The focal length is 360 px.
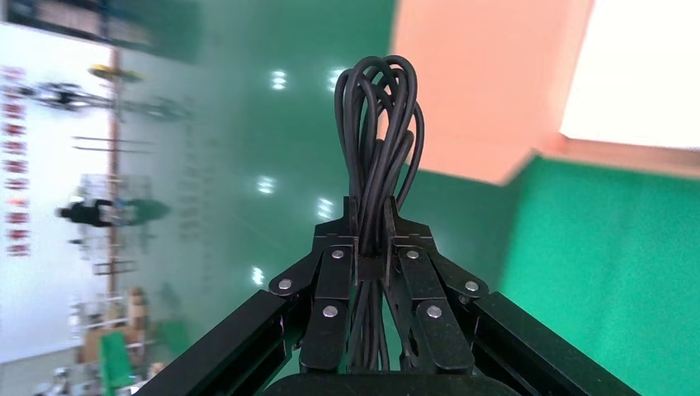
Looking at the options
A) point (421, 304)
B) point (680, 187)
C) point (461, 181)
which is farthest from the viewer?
point (461, 181)

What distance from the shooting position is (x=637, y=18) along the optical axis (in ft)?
1.10

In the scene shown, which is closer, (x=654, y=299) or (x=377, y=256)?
(x=377, y=256)

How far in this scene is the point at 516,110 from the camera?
42.2 cm

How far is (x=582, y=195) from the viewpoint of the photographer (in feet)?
1.25

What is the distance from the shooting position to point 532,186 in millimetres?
417

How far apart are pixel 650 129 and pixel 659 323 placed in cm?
18.3

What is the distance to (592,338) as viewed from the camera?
37.5cm

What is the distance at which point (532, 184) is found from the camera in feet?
1.37

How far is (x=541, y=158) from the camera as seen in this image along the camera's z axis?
16.08 inches

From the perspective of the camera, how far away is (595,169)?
1.211 feet

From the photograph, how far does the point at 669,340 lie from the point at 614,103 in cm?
23.0

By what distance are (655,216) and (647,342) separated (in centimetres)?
12.2

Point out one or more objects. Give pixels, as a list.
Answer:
- looped black data cable (376, 141)

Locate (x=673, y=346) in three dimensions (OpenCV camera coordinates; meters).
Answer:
(0.297, 0.133, 0.328)

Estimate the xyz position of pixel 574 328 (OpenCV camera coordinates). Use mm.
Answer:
(244, 138, 387)

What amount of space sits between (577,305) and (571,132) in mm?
187

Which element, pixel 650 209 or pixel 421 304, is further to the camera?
pixel 650 209
